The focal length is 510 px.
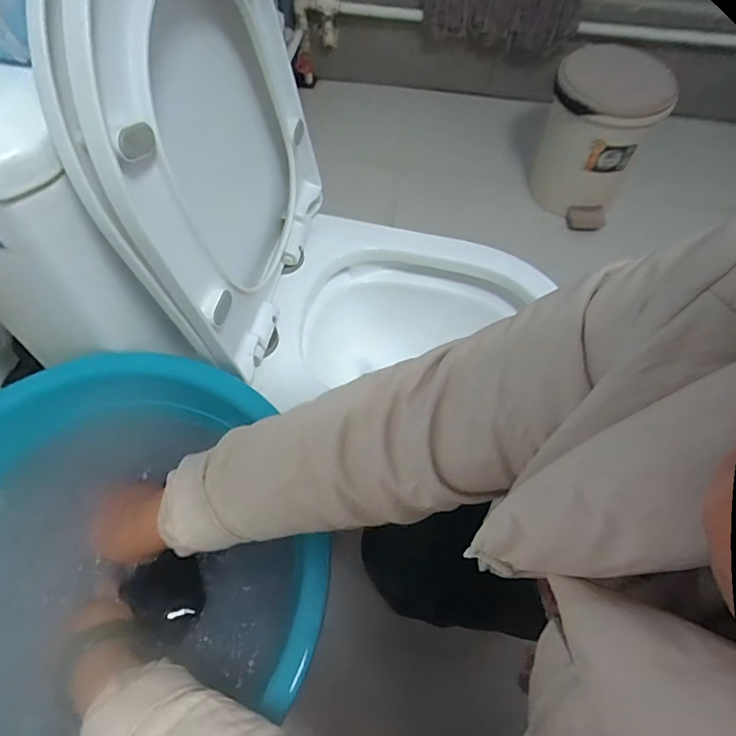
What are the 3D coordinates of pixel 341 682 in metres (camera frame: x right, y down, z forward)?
(-0.044, 0.532, 0.868)

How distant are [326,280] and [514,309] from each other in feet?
0.970

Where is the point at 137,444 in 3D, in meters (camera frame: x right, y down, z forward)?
(-0.245, 0.081, 0.544)

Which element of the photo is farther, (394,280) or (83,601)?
(394,280)

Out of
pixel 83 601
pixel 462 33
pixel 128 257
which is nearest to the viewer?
pixel 128 257

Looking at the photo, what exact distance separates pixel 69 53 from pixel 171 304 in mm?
203

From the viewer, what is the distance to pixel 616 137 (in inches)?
45.10

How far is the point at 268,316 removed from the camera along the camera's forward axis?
0.659 metres

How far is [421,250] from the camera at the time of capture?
2.588ft

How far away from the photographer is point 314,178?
2.411ft

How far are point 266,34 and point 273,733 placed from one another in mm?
635

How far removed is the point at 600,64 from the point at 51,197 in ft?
4.001

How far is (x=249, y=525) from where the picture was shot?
399mm

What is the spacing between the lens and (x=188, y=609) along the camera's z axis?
18.39 inches

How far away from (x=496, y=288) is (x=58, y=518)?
0.633 m

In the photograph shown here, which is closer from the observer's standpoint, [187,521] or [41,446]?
[187,521]

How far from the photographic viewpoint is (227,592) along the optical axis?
47.7cm

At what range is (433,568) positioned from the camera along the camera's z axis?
52.2cm

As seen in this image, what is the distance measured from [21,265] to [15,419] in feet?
0.561

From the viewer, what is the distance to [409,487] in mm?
325

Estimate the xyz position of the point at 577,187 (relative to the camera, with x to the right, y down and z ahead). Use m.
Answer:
(0.518, -0.447, 1.265)

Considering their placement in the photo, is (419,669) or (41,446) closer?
(41,446)

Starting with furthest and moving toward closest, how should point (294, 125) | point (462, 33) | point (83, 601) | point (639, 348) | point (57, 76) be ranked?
point (462, 33) → point (294, 125) → point (83, 601) → point (57, 76) → point (639, 348)
